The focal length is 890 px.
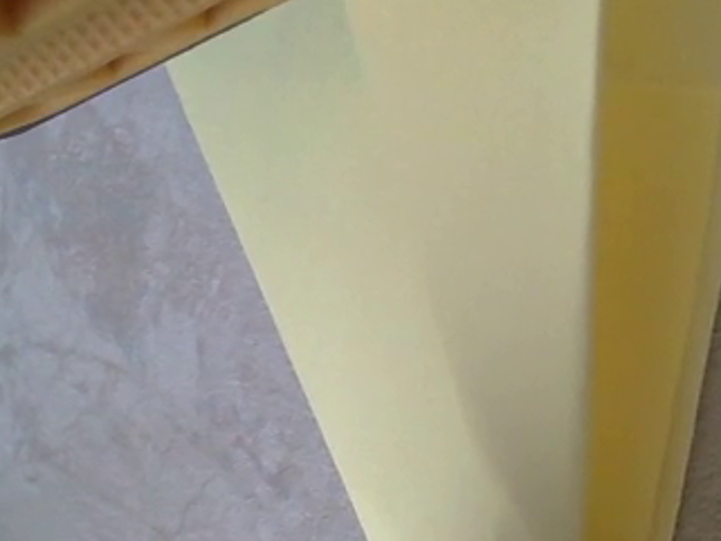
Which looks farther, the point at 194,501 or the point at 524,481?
the point at 194,501

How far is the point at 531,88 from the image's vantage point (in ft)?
0.274

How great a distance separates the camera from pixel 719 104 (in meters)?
0.072

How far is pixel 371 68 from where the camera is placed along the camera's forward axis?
10.1 cm

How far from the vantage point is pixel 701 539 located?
0.077 meters

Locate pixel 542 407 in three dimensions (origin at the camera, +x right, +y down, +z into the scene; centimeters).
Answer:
(1.8, 1.4, 8.8)

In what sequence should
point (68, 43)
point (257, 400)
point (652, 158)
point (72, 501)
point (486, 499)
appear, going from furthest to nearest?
point (72, 501) → point (257, 400) → point (486, 499) → point (652, 158) → point (68, 43)

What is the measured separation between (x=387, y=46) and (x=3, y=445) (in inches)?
7.37

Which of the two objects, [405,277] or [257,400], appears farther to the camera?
[257,400]

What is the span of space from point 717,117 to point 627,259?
0.014 meters

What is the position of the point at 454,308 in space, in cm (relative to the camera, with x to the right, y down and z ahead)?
(1.0, 0.4, 9.7)

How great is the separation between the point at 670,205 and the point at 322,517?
70 mm

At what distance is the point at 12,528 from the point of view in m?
0.246

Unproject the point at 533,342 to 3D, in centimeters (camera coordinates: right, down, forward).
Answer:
(1.7, 0.7, 8.8)

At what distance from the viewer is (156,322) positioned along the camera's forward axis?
0.156 m

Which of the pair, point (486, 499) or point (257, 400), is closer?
point (486, 499)

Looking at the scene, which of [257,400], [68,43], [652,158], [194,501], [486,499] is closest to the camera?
[68,43]

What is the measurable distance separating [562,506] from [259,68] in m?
0.069

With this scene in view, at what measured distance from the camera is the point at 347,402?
0.116 m

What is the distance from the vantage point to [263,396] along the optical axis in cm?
13.2

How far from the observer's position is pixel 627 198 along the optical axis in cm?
7.8
